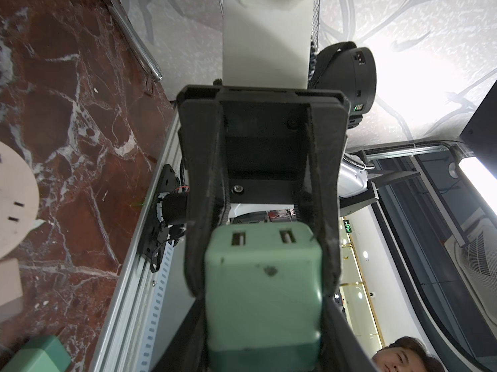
You're looking through the wrist camera. How would you move to aim straight at the plug (centimetres)? Leave out the unit. Use signs: + is right and up.
Answer: [-0.2, 2.5]
Camera distance of the plug (centimetres)? Leave out the unit.
Answer: 7.2
